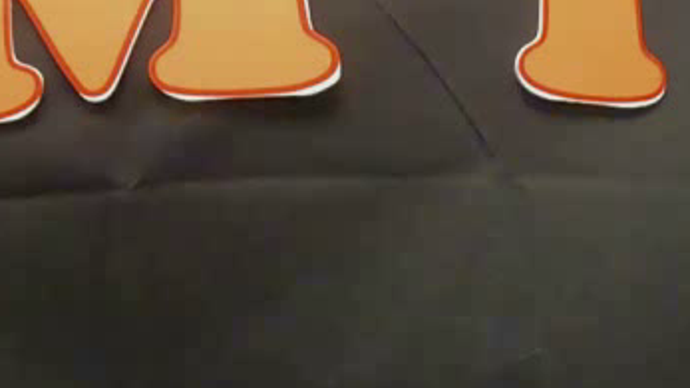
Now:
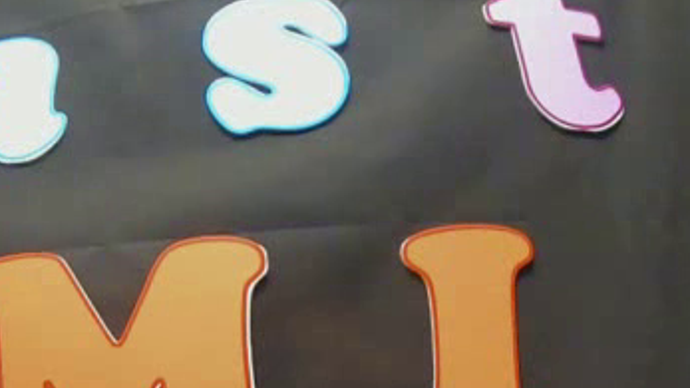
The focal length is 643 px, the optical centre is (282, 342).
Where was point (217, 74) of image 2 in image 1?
out of view
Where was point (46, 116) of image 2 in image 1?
out of view
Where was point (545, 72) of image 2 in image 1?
out of view
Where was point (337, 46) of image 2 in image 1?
out of view
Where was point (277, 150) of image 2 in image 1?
out of view
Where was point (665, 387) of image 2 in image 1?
out of view
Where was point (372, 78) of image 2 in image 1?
out of view
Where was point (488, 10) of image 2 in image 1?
out of view
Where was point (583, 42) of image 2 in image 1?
out of view
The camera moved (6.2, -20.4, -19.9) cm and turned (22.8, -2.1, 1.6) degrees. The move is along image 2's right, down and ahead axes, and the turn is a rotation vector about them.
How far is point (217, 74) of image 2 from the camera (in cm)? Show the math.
Match in image 1: out of view, so can't triangulate
Depth by eye ≈ 81.2 cm
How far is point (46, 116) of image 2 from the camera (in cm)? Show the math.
Match in image 1: out of view, so can't triangulate
Depth by eye ≈ 80.7 cm
